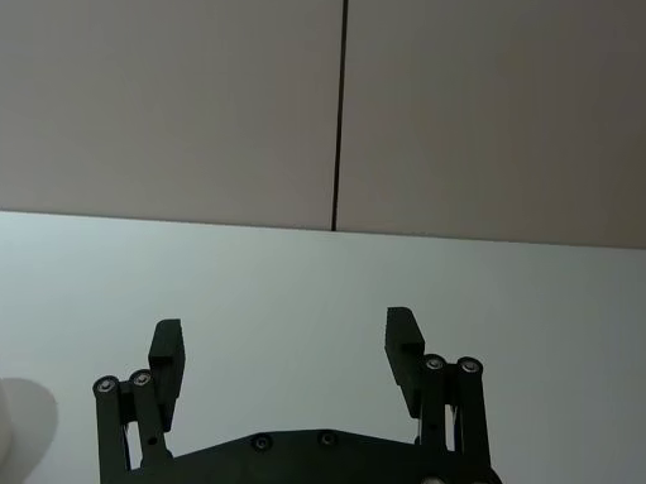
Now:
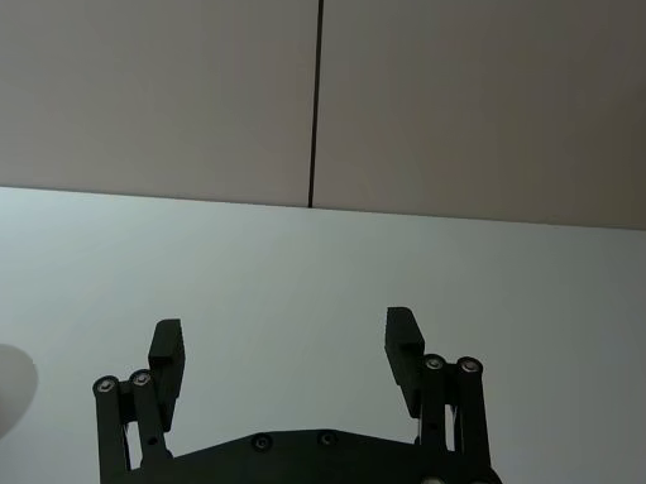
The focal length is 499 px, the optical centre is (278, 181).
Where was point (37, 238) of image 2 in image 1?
[55, 265]
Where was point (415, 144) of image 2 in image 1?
[442, 165]
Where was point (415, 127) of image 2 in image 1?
[442, 147]
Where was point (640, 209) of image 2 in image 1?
out of view
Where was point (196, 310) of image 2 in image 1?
[220, 340]
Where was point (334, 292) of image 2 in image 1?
[362, 320]
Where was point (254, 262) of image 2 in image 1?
[278, 288]
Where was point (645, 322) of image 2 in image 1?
out of view
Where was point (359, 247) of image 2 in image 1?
[386, 271]
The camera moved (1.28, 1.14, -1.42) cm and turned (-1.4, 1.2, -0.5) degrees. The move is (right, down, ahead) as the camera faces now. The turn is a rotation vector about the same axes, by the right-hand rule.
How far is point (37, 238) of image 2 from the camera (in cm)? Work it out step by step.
Match in image 1: (55, 265)
Lens distortion: small
With the camera's turn undone = (55, 265) rotated by (1.4, -1.2, 0.5) degrees = (43, 251)
Shift in y = 251 − 238 = 13 px
Pixels from centre = 251 − 181 = 70 px
Depth = (focal length × move down − pixels from centre × move ahead) ÷ shift = (499 × 1.14 − 70 × (-1.42)) ÷ 13 = (568.86 − (-99.4)) ÷ 13 = 668.26 ÷ 13 = 51.4 cm
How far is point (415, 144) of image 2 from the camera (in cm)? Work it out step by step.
Match in image 1: (442, 165)
Lens distortion: small
With the camera's turn undone = (442, 165) rotated by (1.4, -1.2, 0.5) degrees = (431, 154)
Shift in x = 431 − 415 = 16 px
Pixels from centre = 431 − 278 = 153 px
Depth = (focal length × move right − pixels from centre × move ahead) ÷ shift = (499 × 1.28 − 153 × (-1.42)) ÷ 16 = (638.72 − (-217.26)) ÷ 16 = 855.98 ÷ 16 = 53.5 cm
